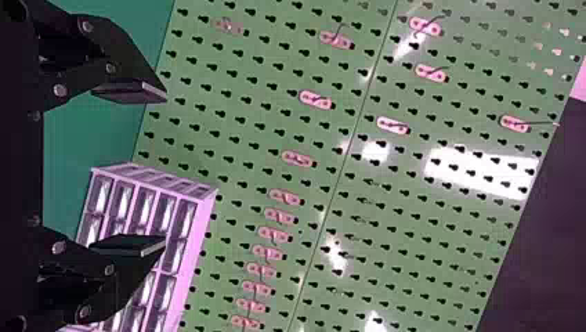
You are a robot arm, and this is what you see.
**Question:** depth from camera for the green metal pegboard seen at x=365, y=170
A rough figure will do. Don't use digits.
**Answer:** seventy-five centimetres

